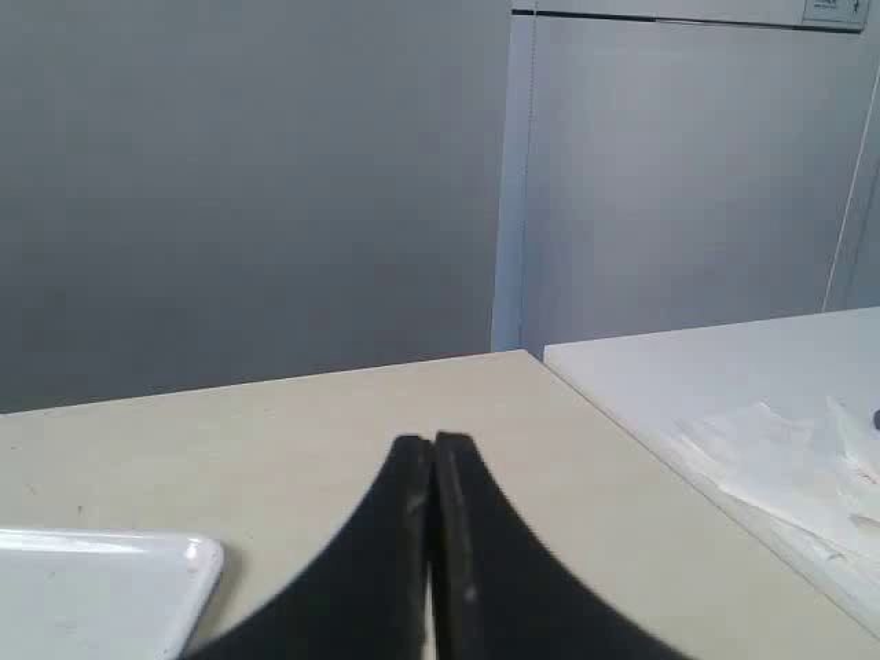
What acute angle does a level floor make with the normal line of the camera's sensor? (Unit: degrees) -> 22 degrees
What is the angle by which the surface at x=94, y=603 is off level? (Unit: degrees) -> 2 degrees
